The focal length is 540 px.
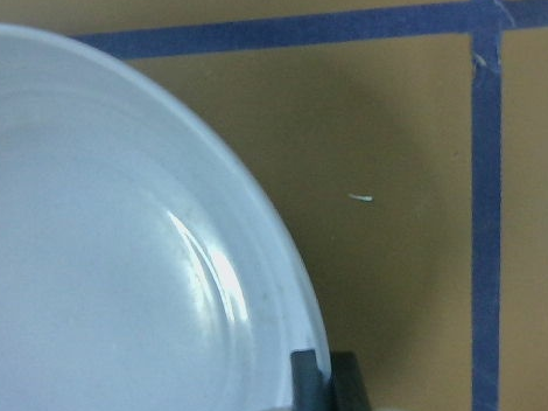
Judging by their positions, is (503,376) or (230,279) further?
(503,376)

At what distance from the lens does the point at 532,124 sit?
18.1 centimetres

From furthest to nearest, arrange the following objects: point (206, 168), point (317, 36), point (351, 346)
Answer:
point (351, 346), point (317, 36), point (206, 168)

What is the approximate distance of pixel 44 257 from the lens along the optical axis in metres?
0.190

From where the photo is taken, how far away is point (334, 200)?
19.5 cm

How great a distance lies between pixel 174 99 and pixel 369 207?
79mm

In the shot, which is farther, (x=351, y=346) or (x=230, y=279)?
(x=351, y=346)

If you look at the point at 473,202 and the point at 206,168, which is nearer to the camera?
the point at 206,168

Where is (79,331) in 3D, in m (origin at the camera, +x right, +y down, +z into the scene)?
(-0.069, 0.044, 0.194)

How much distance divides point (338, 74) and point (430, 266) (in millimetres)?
76

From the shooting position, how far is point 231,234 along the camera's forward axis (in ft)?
0.556

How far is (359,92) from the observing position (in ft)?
0.611

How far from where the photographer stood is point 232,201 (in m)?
0.164

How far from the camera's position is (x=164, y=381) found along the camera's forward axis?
7.49 inches

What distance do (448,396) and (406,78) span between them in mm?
118

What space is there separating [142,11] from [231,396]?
5.36 inches

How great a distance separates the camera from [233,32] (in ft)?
0.616

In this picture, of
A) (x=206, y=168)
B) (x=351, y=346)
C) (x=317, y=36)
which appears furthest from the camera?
(x=351, y=346)

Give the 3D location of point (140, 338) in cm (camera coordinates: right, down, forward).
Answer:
(-4.6, 4.6, 19.0)

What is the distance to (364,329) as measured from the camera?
0.204 meters

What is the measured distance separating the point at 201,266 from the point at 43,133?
6.7cm

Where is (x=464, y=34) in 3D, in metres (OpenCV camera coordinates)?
(0.063, -0.057, 0.178)
